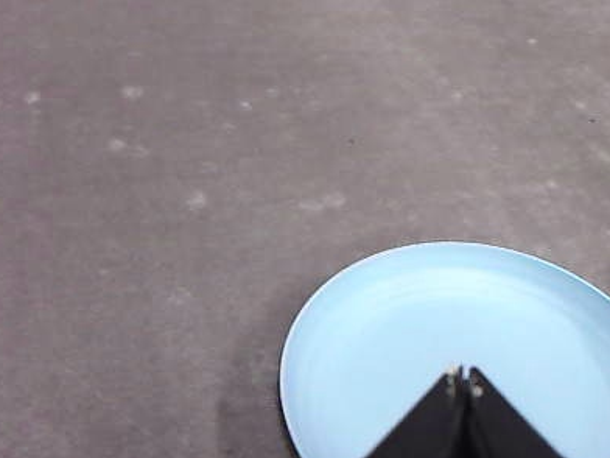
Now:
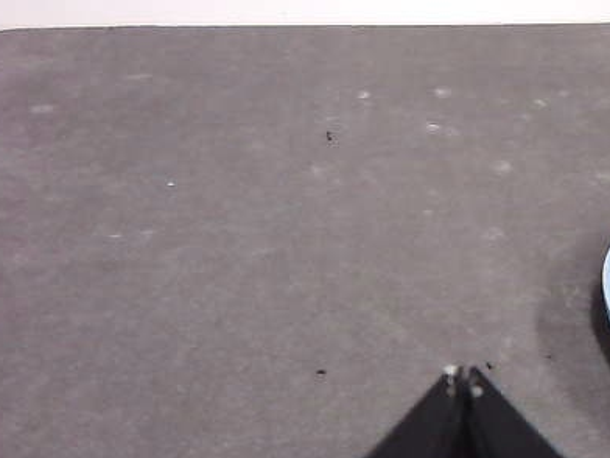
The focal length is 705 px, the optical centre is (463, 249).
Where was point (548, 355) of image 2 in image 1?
[228, 450]
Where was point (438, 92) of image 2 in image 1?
[126, 92]
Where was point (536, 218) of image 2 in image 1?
[229, 269]
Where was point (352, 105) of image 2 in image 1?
[17, 114]
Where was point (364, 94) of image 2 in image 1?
[34, 96]
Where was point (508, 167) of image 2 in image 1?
[202, 200]
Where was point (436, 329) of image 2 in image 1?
[106, 435]
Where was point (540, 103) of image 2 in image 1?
[246, 106]
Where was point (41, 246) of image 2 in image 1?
out of view
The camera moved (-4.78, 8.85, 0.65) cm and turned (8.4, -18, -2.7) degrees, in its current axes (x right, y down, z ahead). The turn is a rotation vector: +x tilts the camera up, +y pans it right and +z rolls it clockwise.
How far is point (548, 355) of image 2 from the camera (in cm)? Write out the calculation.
Match in image 1: (228, 450)
Lens distortion: small
Corrected for the turn = (228, 450) rotated by (-8.4, 18, 2.7) degrees = (441, 547)
Parallax in y = 547 - 355 = 192 px
Pixels from centre = 547 - 249 = 298 px
Depth = (focal length * move down - pixels from centre * move ahead) / parallax = (705 * 8.85 - 298 * 0.65) / 192 = (6239.25 - 193.7) / 192 = 6045.55 / 192 = 31.5 cm
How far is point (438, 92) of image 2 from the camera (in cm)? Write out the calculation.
Match in image 1: (126, 92)
Lens distortion: small
Corrected for the turn = (126, 92) rotated by (-8.4, 18, 2.7) degrees = (378, 198)
Parallax in y = 198 - 92 = 106 px
Pixels from centre = 198 - 249 = -51 px
Depth = (focal length * move down - pixels from centre * move ahead) / parallax = (705 * 8.85 - (-51) * 0.65) / 106 = (6239.25 - (-33.15)) / 106 = 6272.4 / 106 = 59.2 cm
